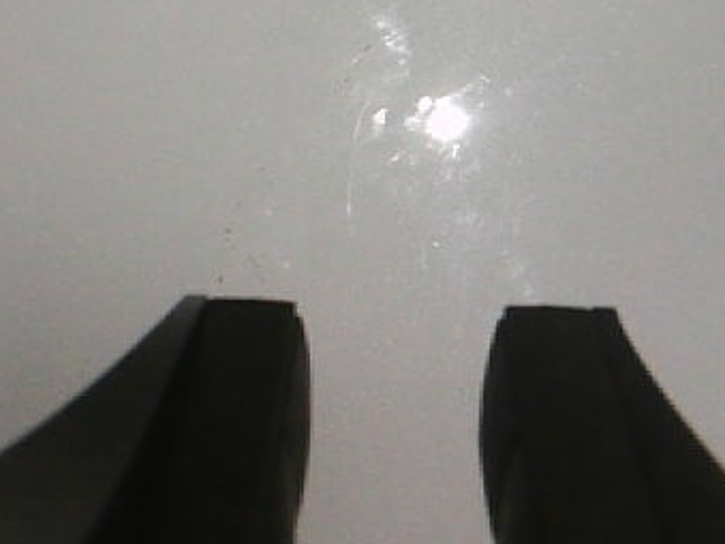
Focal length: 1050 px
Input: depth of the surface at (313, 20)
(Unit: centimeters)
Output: From where the picture was taken, the surface at (313, 20) is about 45.7 centimeters away.
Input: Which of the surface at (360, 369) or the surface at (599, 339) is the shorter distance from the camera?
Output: When the surface at (360, 369) and the surface at (599, 339) are compared by distance to the camera, the closer is the surface at (599, 339).
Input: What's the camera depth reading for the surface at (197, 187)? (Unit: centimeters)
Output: The surface at (197, 187) sits 43.7 centimeters from the camera.
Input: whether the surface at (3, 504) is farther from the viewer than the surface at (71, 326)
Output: No
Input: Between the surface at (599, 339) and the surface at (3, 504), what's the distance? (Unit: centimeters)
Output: The real-world distance between the surface at (599, 339) and the surface at (3, 504) is approximately 6.1 centimeters.
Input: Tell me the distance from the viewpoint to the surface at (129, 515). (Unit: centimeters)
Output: The distance from the camera to the surface at (129, 515) is 8.4 centimeters.
